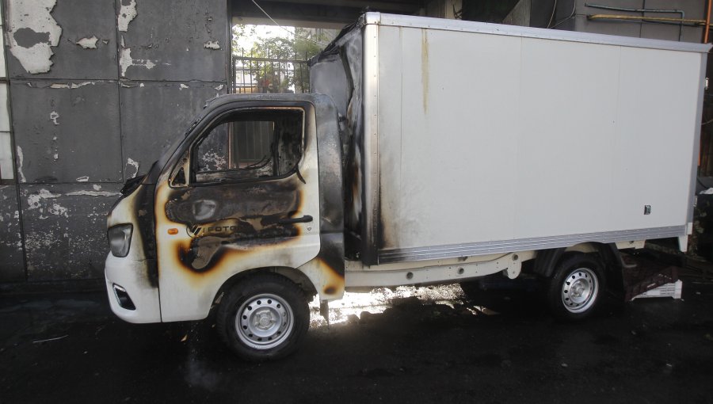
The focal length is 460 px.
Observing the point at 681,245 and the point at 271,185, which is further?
the point at 681,245

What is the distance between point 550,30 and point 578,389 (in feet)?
10.5

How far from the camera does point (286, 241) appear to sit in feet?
13.0

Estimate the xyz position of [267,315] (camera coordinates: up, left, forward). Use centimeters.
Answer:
(-100, 78, 409)

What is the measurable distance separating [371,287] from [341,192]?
116cm

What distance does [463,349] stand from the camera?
4.43m

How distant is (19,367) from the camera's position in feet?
13.4

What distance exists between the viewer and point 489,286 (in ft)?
16.8

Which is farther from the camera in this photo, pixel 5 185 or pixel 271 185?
pixel 5 185

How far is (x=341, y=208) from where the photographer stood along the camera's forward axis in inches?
159

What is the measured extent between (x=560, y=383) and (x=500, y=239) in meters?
1.31

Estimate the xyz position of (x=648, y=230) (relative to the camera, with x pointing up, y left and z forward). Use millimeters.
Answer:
(-301, -3127, 4980)

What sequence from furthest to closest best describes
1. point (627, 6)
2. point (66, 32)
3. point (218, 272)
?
point (627, 6), point (66, 32), point (218, 272)

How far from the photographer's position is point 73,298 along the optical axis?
605 centimetres

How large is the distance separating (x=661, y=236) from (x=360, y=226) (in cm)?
343

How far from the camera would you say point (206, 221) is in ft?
12.5

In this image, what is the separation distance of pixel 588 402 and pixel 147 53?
6.38 metres

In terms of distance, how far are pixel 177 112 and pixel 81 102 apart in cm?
123

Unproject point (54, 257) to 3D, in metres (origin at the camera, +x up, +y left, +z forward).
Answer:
(-0.76, 4.12, 6.34)

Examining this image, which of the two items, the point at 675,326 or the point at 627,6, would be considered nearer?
the point at 675,326

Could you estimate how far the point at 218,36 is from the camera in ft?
20.9

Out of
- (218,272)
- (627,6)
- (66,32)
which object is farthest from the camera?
(627,6)

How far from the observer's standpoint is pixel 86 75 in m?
6.17
